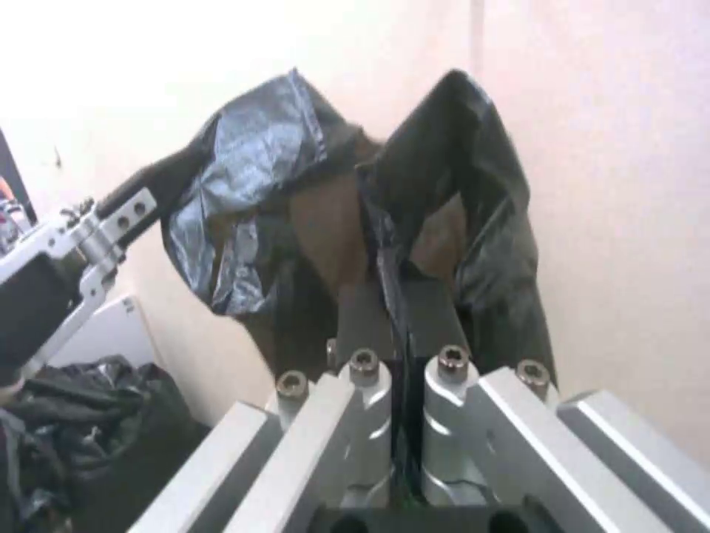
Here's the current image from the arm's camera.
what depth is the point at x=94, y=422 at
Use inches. 36.0 inches
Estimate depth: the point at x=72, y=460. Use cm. 91.0 centimeters
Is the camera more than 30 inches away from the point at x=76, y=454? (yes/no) Yes
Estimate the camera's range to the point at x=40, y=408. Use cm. 90.9 centimeters
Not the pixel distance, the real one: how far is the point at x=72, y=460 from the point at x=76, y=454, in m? 0.015 meters
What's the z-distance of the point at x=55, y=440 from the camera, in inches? 36.2 inches
